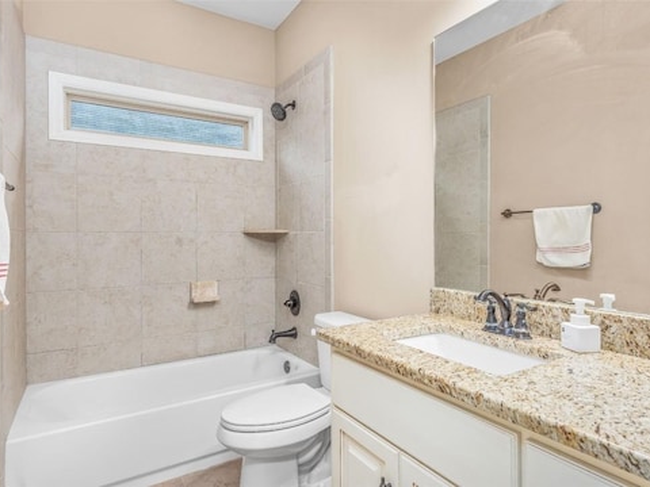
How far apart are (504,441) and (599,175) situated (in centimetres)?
79

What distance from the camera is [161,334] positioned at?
2.56 metres

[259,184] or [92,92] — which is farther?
[259,184]

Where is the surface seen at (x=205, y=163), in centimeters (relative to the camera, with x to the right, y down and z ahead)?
(-80, -54, 269)

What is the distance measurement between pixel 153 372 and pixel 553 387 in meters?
2.32

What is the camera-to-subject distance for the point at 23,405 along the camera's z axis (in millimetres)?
2030

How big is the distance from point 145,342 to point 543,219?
7.64 ft

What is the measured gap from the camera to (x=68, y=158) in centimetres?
231

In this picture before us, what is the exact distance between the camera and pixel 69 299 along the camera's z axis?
2321 mm

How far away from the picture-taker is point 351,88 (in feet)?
6.89

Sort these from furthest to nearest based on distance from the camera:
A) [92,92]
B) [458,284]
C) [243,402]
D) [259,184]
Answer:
[259,184]
[92,92]
[243,402]
[458,284]

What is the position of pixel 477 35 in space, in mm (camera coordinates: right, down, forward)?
(559, -761, 1439)

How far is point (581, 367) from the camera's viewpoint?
36.2 inches

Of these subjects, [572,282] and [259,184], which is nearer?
[572,282]

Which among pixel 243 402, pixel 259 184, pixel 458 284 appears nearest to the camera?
pixel 458 284

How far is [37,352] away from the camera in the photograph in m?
2.24

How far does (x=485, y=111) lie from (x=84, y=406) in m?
2.54

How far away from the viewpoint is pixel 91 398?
2.31m

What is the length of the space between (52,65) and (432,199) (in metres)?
2.22

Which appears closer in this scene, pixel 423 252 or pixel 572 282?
pixel 572 282

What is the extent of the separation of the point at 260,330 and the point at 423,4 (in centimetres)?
223

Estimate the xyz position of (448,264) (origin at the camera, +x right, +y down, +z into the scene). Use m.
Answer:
(0.49, 0.08, 1.57)

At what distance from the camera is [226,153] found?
9.08ft
